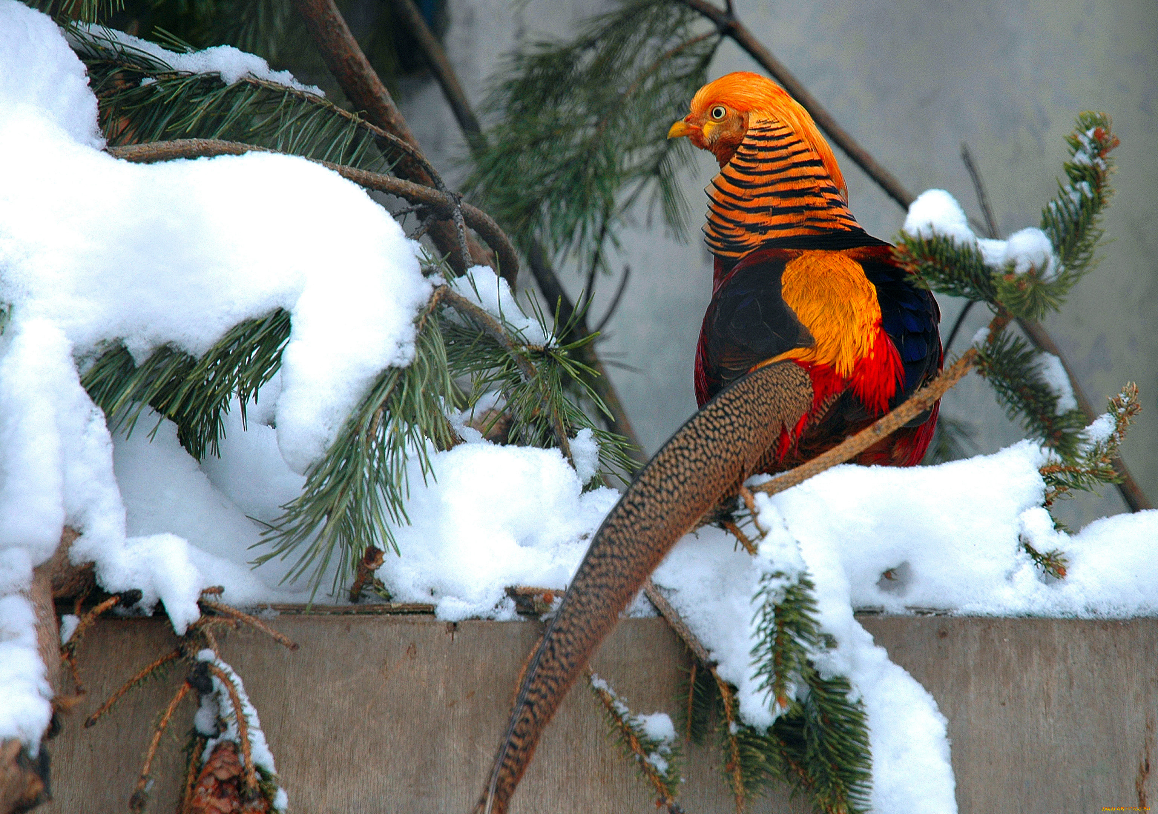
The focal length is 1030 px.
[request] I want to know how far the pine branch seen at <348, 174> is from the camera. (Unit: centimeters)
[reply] 67.3cm
